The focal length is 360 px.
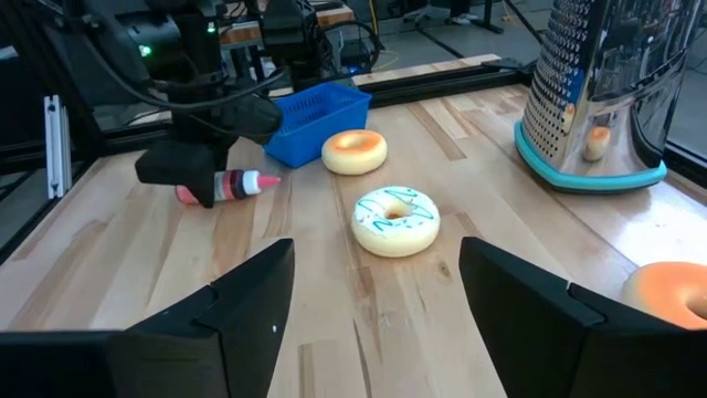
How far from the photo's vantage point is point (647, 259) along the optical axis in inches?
11.34

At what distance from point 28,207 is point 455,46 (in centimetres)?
379.0

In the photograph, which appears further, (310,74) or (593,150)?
(310,74)

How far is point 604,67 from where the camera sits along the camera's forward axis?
29.9 centimetres

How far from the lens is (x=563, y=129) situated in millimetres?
342

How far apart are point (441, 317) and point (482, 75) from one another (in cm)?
49.1

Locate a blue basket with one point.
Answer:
[313,114]

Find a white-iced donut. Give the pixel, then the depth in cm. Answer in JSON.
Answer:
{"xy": [394, 221], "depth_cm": 31.8}

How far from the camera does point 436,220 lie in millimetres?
322

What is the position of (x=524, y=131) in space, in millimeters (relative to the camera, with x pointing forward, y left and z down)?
(423, -205, -78)

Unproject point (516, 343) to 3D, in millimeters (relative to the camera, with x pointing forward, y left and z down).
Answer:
(78, -36, 32)

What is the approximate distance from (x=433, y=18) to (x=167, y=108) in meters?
5.200

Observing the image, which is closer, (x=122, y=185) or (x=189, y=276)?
(x=189, y=276)

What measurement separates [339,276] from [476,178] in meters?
0.200

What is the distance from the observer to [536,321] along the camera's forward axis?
71mm

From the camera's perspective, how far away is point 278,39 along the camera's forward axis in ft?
1.698

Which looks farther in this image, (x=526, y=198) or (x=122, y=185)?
(x=122, y=185)

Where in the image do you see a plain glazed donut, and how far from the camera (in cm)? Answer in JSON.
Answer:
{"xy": [354, 152], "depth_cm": 43.3}

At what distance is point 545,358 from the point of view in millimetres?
69

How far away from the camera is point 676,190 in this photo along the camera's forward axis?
0.349 meters

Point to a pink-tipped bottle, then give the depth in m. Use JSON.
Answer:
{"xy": [235, 185], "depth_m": 0.421}
